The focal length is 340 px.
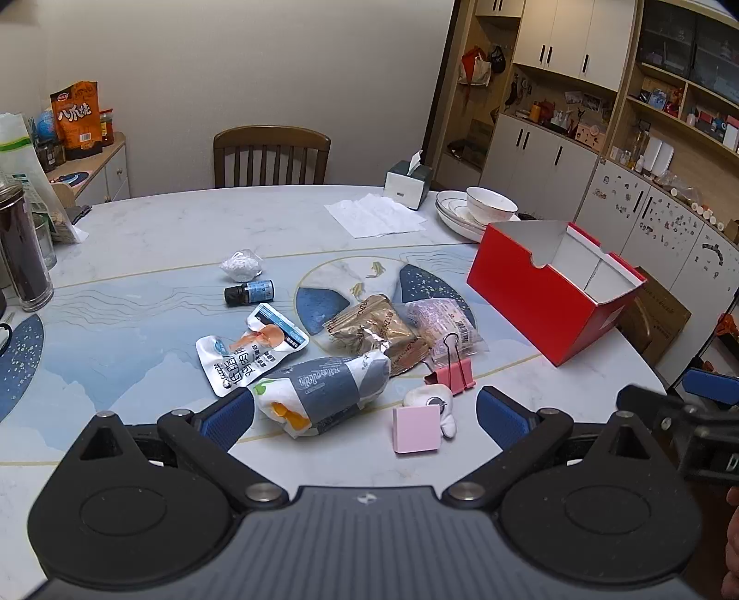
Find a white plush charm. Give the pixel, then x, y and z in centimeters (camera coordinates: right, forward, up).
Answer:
(434, 399), at (6.6, 32.1, -8.9)

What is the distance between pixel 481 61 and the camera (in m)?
2.50

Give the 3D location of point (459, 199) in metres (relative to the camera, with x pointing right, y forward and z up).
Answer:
(0.218, 0.756, 0.252)

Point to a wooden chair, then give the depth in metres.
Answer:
(272, 138), 1.191 metres

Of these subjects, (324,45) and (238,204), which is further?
(324,45)

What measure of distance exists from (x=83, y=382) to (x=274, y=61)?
49.59 inches

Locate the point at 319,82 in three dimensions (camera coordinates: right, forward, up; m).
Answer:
(-0.184, 1.155, 0.891)

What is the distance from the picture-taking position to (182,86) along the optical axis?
943 millimetres

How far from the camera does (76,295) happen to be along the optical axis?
1.212 feet

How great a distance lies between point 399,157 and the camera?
4.993 feet

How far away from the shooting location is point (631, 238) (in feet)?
5.31

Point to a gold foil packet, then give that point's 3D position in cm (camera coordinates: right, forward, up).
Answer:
(370, 330), at (0.4, 36.0, -2.4)

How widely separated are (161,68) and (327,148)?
0.74 metres

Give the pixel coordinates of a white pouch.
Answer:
(252,349)

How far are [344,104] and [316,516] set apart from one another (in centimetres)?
149.4

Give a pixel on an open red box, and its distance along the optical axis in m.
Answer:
(550,309), 0.424 m

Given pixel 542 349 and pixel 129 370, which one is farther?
pixel 542 349

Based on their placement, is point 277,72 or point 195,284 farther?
point 277,72

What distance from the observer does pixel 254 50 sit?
96.6 cm

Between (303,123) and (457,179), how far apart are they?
2.17m

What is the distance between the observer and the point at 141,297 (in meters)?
0.39

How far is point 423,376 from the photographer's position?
1.250 ft

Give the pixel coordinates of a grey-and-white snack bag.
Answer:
[324,393]
